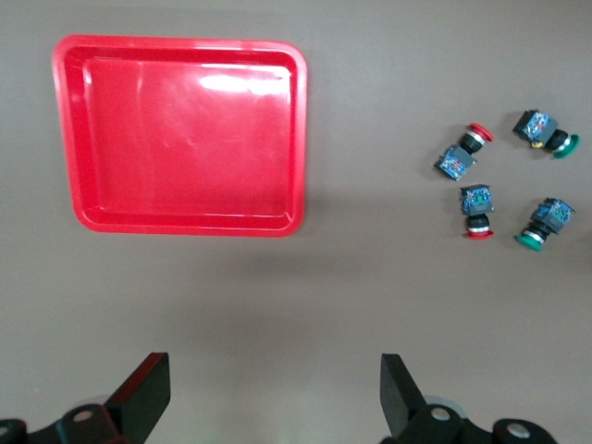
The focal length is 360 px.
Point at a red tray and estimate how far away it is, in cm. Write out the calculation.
Location: (183, 129)
Edge pixels: (62, 132), (305, 139)
Apparent size = √((305 − 62)² + (139 − 132)²) = 243 px
Physical size ≈ 33.2 cm
Depth = focal length × physical size ÷ apparent size = 360 × 33.2 ÷ 243 = 49.2 cm
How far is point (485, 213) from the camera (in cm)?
51.8
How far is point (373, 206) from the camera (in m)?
0.544
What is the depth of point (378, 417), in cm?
64.5
